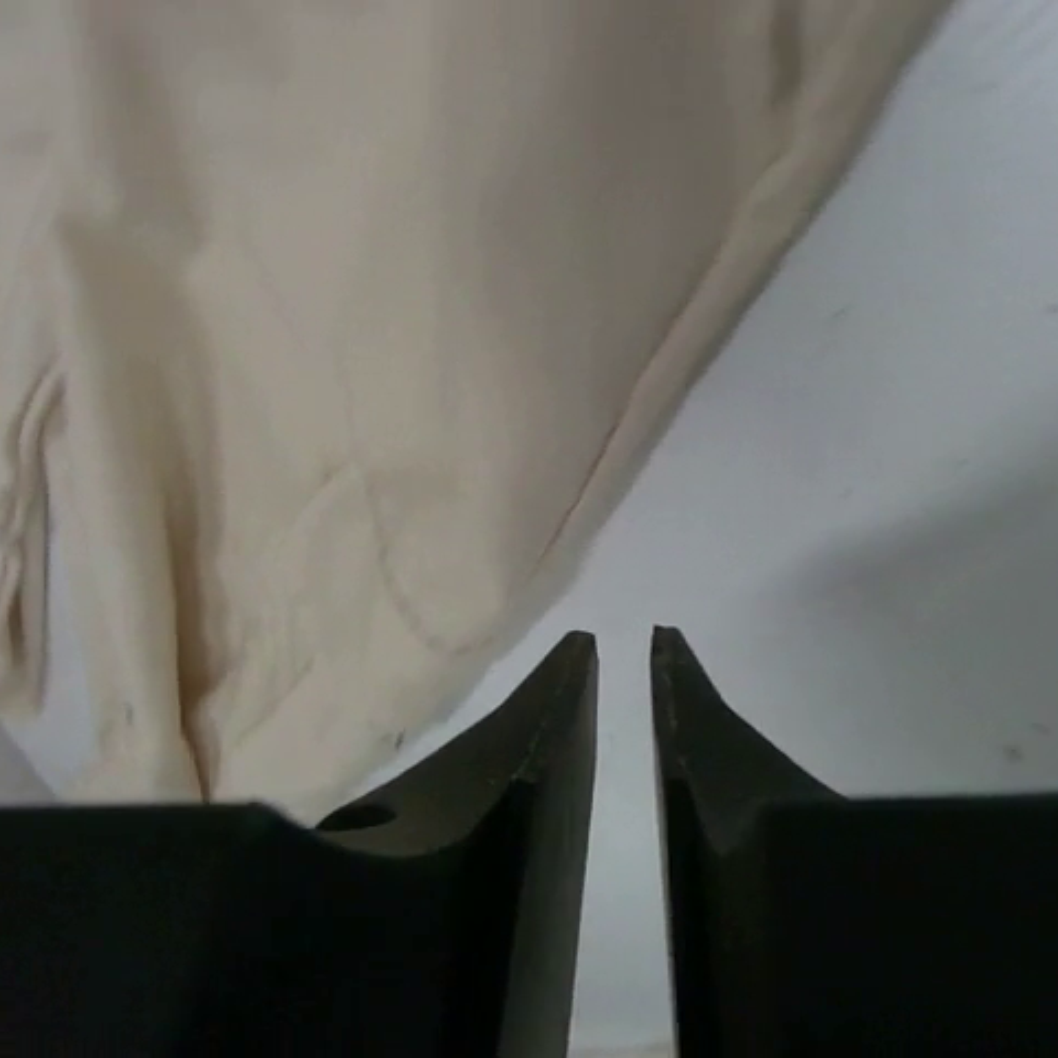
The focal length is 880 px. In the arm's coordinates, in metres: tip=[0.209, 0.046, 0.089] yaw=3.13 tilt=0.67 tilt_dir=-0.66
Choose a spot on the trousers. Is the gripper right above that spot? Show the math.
Trousers: at (276, 331)
Going straight down, the gripper lands at: (794, 497)
Gap right in the picture ≈ -0.176 m
Gap up in the picture ≈ 0.018 m
Picture right, in the arm's axes = (cos(yaw), sin(yaw)) = (cos(3.13), sin(3.13)) = (-1.000, 0.012)
Picture up, in the arm's axes = (-sin(yaw), cos(yaw)) = (-0.012, -1.000)
Move = gap right * picture right + gap up * picture up = -0.176 * (-1.000, 0.012) + 0.018 * (-0.012, -1.000) = (0.176, -0.020) m
Goal = tip + move = (0.209, 0.046) + (0.176, -0.020) = (0.385, 0.026) m
Length of the move = sqrt(0.176^2 + (-0.020)^2) = 0.177 m
Lined up (within 0.02 m)? 0.177 >= 0.02, so no
